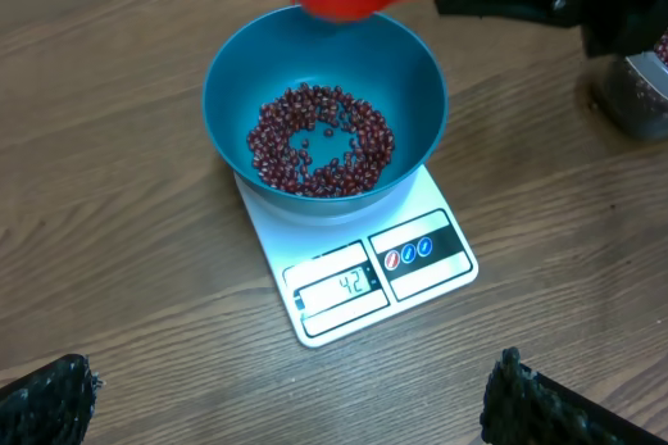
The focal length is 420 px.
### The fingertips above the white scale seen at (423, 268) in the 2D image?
No.

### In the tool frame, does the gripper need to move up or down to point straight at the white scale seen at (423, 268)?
Down.

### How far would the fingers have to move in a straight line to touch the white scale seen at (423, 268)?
Roughly 0.250 meters.

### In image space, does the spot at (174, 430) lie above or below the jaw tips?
Below.

